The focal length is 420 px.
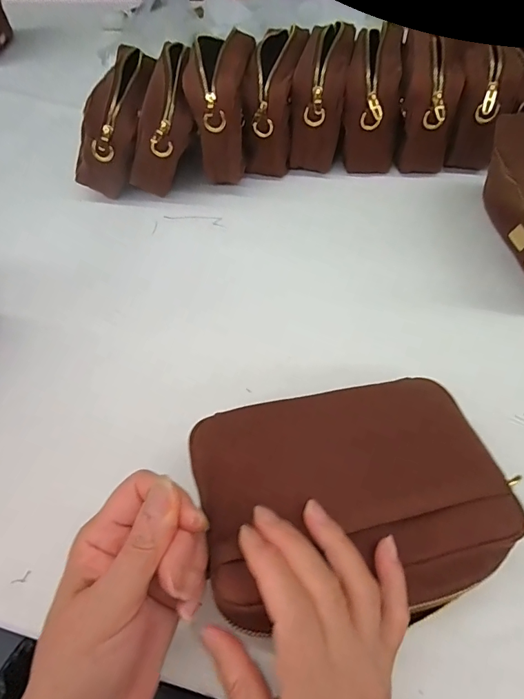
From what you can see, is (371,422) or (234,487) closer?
(234,487)

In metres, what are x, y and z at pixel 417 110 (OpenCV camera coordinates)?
(0.180, -0.277, 0.481)

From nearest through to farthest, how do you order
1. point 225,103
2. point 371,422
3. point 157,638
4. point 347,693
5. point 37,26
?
1. point 347,693
2. point 157,638
3. point 371,422
4. point 225,103
5. point 37,26

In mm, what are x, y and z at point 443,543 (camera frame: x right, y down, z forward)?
(99, 106, 227)

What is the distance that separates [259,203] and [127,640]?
0.478 meters

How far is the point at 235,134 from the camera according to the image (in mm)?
482

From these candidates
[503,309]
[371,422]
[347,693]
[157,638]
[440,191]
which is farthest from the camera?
[440,191]

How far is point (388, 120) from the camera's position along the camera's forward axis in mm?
498

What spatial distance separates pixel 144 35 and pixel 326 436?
3.139 feet

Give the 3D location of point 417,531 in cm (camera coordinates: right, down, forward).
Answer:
(8.6, 10.1, 23.0)

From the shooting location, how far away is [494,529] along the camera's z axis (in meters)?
0.231

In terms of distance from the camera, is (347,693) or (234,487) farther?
(234,487)

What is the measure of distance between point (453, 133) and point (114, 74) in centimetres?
41.2

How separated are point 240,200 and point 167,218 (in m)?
0.098

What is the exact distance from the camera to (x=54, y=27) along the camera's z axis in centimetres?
106.6

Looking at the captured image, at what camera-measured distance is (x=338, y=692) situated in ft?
0.574

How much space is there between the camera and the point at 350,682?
179 millimetres

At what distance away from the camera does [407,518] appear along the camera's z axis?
0.767ft

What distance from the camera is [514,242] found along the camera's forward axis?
0.448m

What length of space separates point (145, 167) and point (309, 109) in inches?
8.07

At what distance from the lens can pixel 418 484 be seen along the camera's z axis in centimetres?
24.8

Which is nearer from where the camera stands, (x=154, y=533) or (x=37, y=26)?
(x=154, y=533)

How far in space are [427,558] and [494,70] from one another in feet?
1.672
